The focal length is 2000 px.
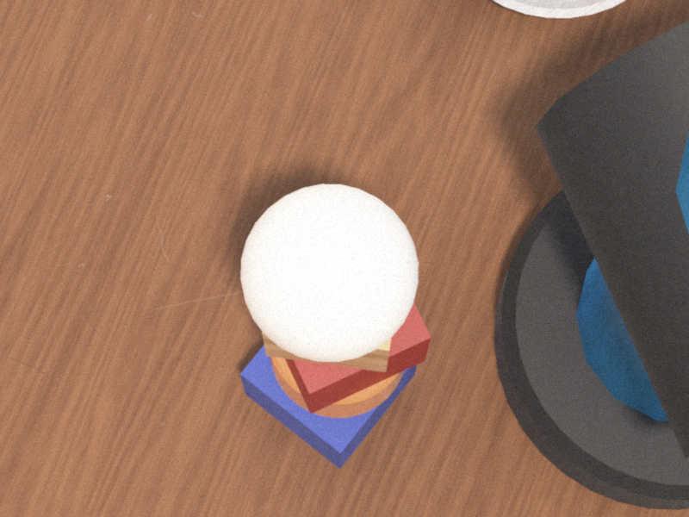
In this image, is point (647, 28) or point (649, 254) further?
point (647, 28)

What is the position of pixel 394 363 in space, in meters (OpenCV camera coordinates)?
(0.014, 0.029, 0.547)

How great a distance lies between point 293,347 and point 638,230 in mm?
85

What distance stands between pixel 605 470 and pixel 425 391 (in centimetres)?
6.8

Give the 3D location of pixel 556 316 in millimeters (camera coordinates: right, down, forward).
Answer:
(64, 18, 603)

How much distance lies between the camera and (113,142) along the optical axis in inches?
25.63

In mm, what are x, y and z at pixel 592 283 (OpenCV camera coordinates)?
(71, 7, 571)

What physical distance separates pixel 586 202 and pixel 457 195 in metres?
0.17

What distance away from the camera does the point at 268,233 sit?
0.47m

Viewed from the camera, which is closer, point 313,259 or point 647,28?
point 313,259

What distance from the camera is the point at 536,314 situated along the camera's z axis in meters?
0.60

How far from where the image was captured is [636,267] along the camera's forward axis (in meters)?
0.47

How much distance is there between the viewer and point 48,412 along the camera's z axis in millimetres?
631

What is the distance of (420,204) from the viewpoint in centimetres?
64.7

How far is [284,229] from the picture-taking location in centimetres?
46.7

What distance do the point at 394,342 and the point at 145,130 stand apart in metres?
0.16

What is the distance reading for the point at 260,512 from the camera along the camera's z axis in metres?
0.62

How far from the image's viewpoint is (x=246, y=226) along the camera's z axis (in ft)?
2.12

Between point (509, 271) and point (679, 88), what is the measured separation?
0.16m

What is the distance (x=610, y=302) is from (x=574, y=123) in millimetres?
81
